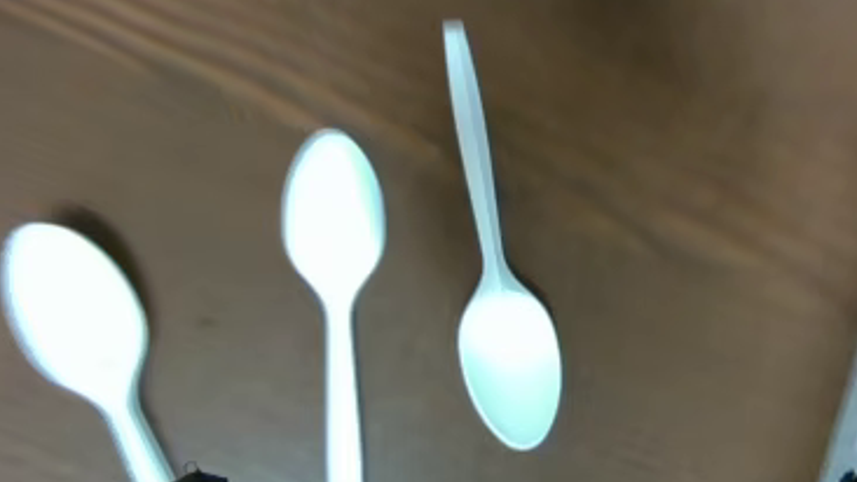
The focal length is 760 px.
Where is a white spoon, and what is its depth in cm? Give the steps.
Location: (76, 312)
Opposite edges: (52, 379), (147, 327)
Size in the image = sqrt((147 - 52)^2 + (379 - 327)^2) = 108 px
Real size ≈ 3.7 cm
Depth = focal length * real size / size in the image = 760 * 3.7 / 108 = 26.0 cm
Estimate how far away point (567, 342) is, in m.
0.302
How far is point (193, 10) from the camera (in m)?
0.296
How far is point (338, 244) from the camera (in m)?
0.291
